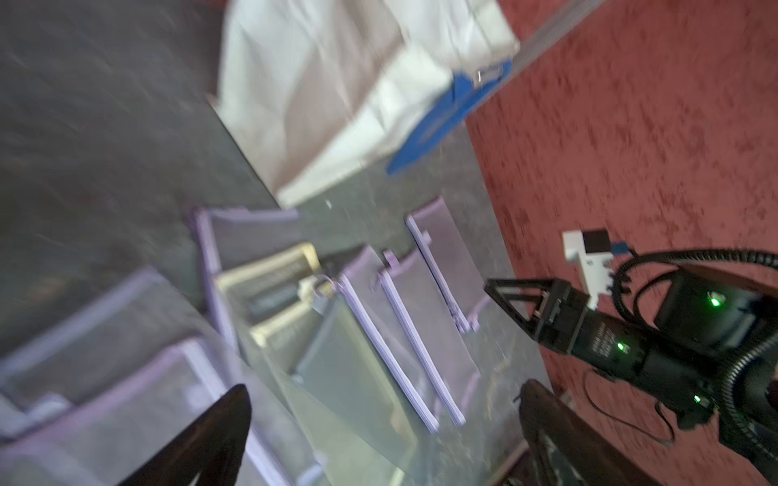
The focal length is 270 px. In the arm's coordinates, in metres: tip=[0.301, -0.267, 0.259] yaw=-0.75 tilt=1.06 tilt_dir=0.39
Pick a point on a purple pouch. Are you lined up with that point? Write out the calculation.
Purple pouch: pixel (430, 221)
Going straight down, the gripper lands at: (239, 386)
Offset right in the picture ≈ 0.274 m
Offset up in the picture ≈ 0.259 m
Picture right, in the arm's axes = (cos(yaw), sin(yaw)) = (cos(-0.75), sin(-0.75)) = (0.732, -0.682)
Picture up, in the arm's axes = (-sin(yaw), cos(yaw)) = (0.682, 0.732)
Move = offset right × picture right + offset up × picture up = 0.274 × (0.732, -0.682) + 0.259 × (0.682, 0.732) = (0.377, 0.003) m
Goal = tip + move = (0.301, -0.267) + (0.377, 0.003) = (0.678, -0.264) m
Distance to move = √(0.377² + 0.003²) = 0.377 m
Lined up (within 0.02 m)? 0.377 ≥ 0.02, so no
